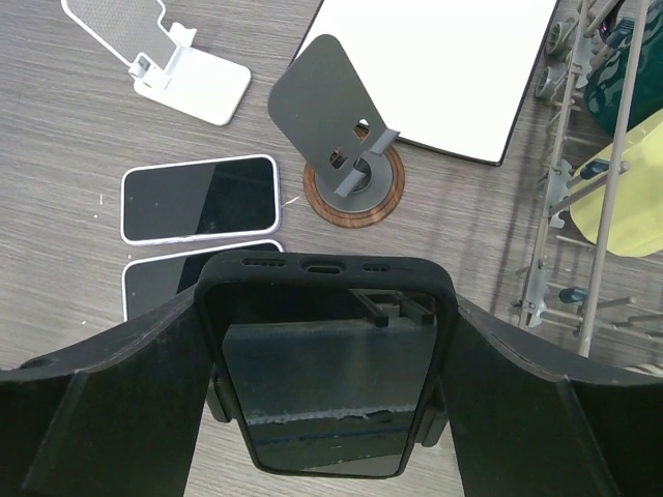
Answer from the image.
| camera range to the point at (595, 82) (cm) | 32 |
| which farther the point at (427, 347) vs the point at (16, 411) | point at (427, 347) |
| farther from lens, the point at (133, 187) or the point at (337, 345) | point at (133, 187) |
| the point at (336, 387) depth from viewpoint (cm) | 14 |
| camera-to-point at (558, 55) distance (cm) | 37 |
